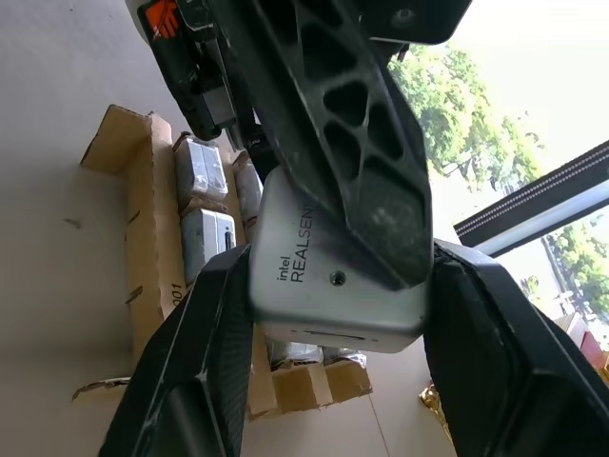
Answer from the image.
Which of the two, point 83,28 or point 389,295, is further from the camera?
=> point 83,28
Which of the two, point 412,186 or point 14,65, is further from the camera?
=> point 14,65
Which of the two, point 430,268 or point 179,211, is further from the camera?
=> point 179,211
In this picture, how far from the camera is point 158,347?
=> 2.5 in
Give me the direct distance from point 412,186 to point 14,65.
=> 11.5 in
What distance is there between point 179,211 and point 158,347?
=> 6.5 in
